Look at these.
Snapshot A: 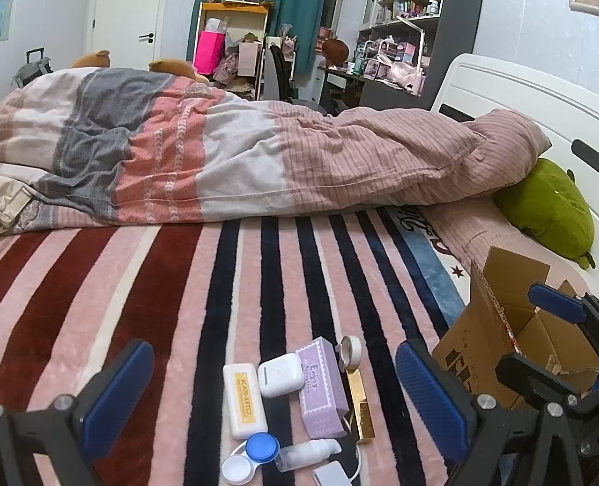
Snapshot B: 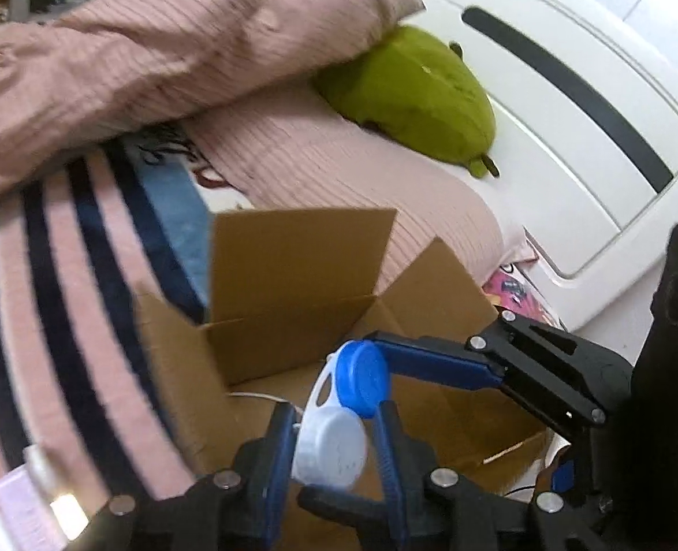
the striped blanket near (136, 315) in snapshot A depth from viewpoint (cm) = 30
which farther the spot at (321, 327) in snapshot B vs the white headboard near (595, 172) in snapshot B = white headboard near (595, 172) in snapshot B
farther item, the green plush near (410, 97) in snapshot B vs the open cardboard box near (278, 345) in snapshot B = green plush
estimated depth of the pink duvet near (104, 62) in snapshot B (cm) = 27
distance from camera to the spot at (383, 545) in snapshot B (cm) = 8
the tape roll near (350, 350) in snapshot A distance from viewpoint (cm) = 30
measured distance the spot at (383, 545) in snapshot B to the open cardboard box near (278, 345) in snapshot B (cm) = 19
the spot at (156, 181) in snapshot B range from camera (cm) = 40
